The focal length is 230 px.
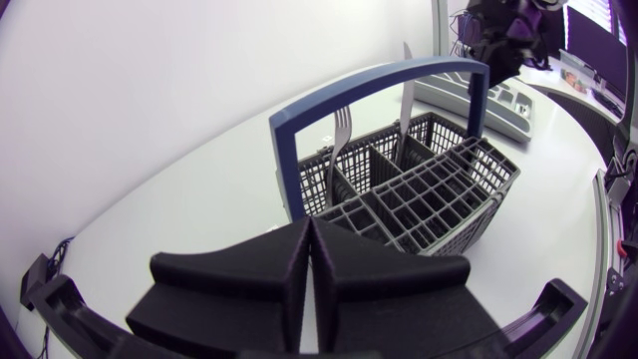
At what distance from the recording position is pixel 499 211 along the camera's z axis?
24.4 cm

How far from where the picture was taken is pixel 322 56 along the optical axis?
719 millimetres

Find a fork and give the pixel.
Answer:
(340, 140)

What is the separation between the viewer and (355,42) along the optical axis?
78.3cm

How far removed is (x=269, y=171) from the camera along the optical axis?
0.423m

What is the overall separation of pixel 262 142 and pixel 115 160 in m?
0.401

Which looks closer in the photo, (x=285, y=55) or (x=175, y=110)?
(x=175, y=110)

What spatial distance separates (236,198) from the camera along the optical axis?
1.242 ft

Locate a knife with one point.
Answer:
(406,100)

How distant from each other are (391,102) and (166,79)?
1.888 ft

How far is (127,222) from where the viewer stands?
372 mm

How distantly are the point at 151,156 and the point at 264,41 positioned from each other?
44.5 cm

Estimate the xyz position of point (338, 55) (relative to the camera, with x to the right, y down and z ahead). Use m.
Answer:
(0.106, -0.394, 0.760)

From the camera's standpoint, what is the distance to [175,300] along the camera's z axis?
0.109ft

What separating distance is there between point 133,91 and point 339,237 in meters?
0.574

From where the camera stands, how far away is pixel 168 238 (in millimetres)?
327

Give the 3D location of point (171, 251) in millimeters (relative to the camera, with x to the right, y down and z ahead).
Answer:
(-228, 148, 304)

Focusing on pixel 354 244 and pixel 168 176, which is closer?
pixel 354 244
